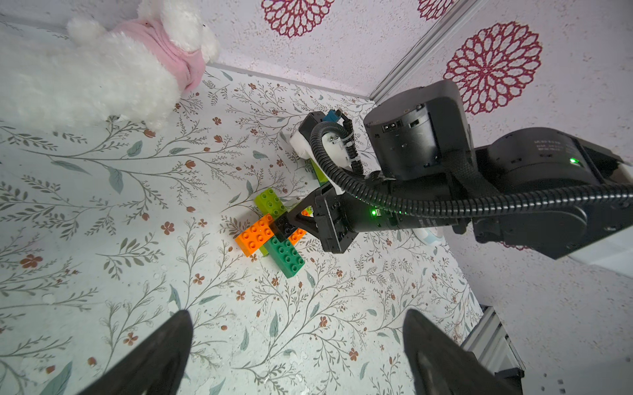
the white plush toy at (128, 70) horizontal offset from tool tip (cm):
left by 20.6
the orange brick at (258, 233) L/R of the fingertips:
left
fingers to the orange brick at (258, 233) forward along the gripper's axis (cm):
21.2
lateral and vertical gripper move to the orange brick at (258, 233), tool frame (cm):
left by 6.5 and down by 11.1
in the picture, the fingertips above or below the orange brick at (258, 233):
below
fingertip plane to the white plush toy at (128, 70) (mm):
238
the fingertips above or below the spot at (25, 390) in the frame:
above
